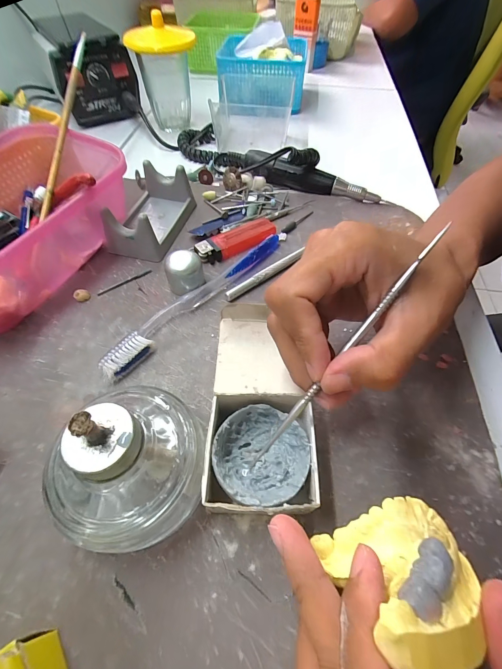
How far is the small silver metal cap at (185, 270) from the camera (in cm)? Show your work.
Opposite edges: (177, 250), (190, 291)
Real span parallel to the image plane ≈ 3.6 cm
Apparent span = √((190 − 177)² + (291 − 250)²) = 43 px
Focal length ≈ 310 px
Distance from the camera = focal length × real span / apparent span = 310 × 3.6 / 43 = 26.0 cm
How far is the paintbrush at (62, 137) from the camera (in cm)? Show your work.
Opposite edges: (83, 32), (42, 221)
Real span parallel to the image plane ≈ 17.0 cm
Apparent span = √((83 − 42)² + (221 − 32)²) = 193 px
Distance from the camera = focal length × real span / apparent span = 310 × 17.0 / 193 = 27.3 cm
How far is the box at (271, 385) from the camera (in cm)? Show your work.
Opposite edges: (260, 303), (260, 514)
Real span parallel to the image plane ≈ 12.0 cm
Apparent span = 514 − 303 = 211 px
Distance from the camera = focal length × real span / apparent span = 310 × 12.0 / 211 = 17.6 cm
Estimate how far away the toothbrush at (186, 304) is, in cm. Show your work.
Opposite edges: (102, 375), (271, 235)
Real span parallel to the image plane ≈ 17.9 cm
Apparent span = √((271 − 102)² + (375 − 235)²) = 219 px
Distance from the camera = focal length × real span / apparent span = 310 × 17.9 / 219 = 25.3 cm
